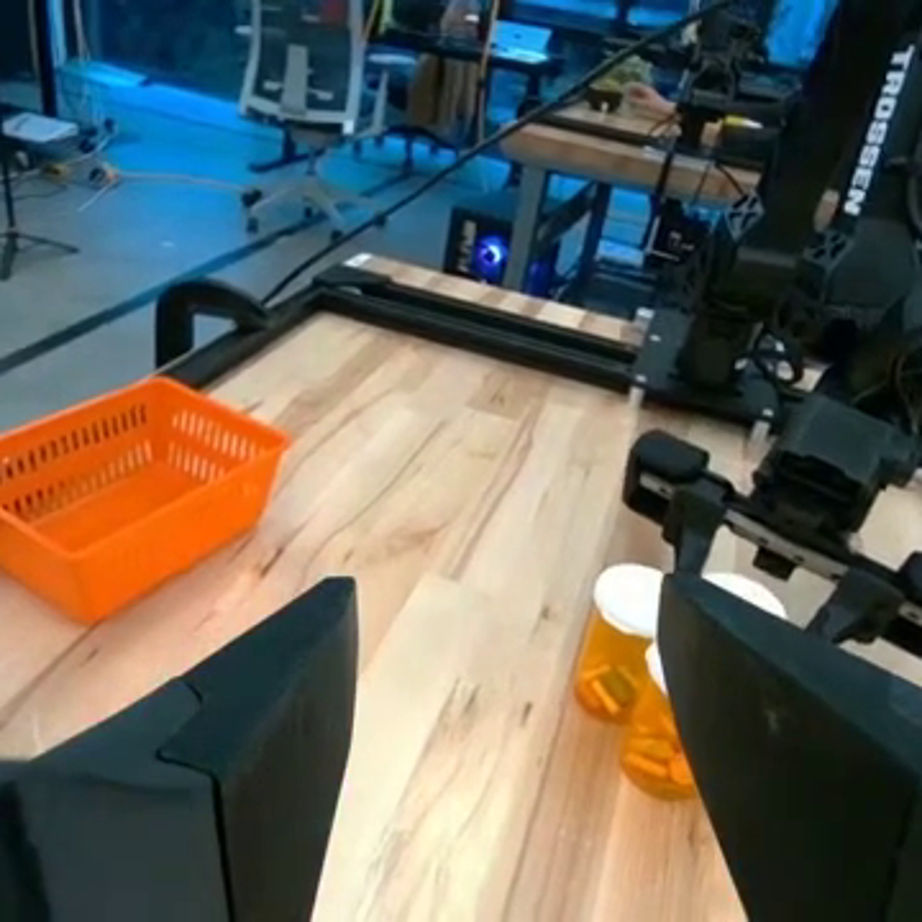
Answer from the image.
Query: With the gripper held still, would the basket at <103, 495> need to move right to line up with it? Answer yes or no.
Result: Yes
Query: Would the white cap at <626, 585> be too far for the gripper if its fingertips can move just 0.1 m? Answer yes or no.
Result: Yes
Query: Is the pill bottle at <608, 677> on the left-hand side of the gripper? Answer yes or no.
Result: No
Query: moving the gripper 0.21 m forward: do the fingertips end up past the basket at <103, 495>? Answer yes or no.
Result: No
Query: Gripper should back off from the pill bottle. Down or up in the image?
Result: Up
